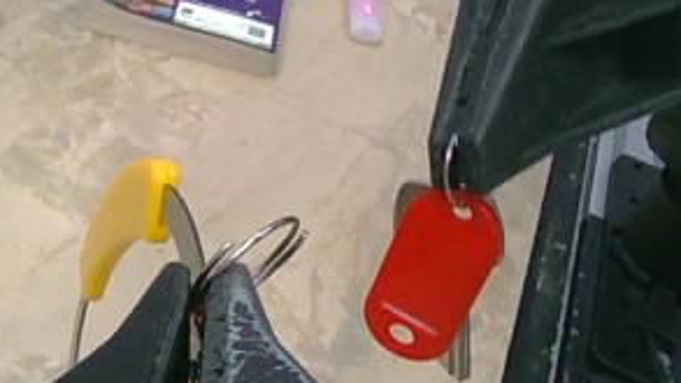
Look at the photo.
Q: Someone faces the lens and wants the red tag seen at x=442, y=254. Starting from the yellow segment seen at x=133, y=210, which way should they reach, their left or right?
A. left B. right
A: A
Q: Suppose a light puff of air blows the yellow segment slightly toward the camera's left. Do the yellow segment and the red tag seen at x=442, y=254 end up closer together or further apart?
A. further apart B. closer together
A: A
